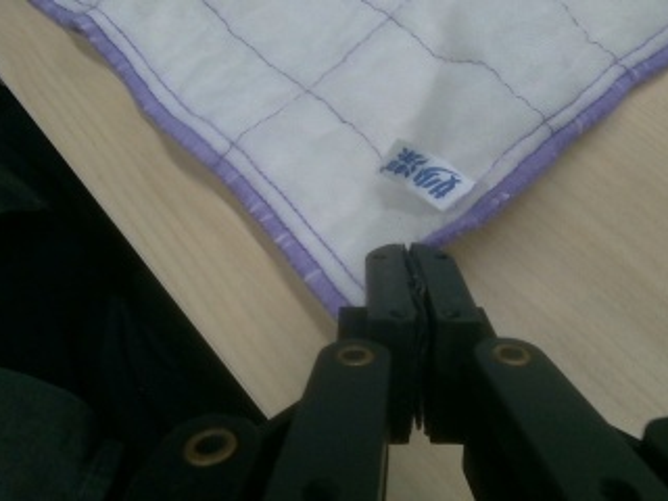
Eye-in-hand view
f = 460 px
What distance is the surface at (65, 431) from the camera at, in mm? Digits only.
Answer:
207
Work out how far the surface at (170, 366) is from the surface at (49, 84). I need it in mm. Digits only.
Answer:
143
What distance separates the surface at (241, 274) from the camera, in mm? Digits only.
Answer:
142
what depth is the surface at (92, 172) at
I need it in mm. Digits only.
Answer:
160
